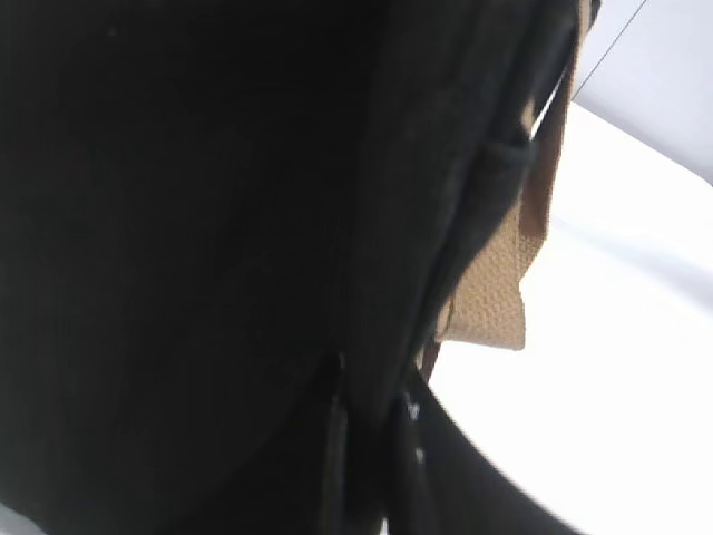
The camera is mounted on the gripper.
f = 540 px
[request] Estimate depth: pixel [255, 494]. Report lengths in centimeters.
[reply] 6.9 centimeters
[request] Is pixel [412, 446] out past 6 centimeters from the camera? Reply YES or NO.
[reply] YES
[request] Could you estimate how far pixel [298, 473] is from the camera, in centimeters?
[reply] 7.5 centimeters
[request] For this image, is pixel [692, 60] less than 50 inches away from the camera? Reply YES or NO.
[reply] YES
